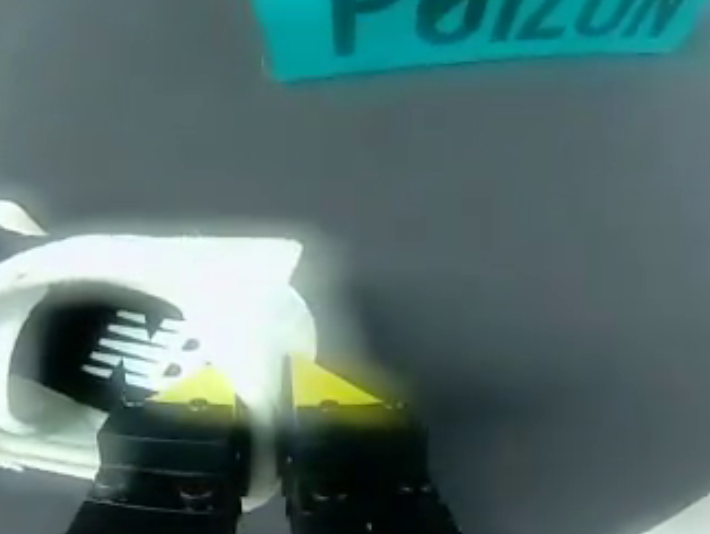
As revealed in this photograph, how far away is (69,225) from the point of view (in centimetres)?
29.6

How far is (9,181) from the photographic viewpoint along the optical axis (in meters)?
0.300

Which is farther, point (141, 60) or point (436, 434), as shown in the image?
point (141, 60)

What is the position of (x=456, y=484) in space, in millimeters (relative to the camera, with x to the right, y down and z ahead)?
(69, 141, 273)

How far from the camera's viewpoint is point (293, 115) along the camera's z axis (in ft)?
1.047

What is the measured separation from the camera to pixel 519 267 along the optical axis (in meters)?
0.302

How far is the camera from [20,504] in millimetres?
250

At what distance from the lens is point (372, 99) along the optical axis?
0.324 metres

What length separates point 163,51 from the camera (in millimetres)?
328

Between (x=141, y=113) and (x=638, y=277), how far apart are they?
0.401 m

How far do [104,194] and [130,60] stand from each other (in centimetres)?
12.3

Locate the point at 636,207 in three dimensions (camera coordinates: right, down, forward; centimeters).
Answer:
(22.3, -3.5, 31.4)

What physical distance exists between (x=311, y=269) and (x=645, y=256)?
252mm

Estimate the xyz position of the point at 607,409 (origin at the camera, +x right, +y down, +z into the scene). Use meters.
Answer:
(0.181, 0.107, 0.284)

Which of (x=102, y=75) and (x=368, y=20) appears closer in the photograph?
(x=368, y=20)

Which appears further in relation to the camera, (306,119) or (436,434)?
(306,119)

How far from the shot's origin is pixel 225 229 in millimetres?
300

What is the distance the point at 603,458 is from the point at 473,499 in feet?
0.325

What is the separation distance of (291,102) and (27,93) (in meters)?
0.246

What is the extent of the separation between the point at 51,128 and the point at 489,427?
40.0 cm

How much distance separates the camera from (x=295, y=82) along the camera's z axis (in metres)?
0.325
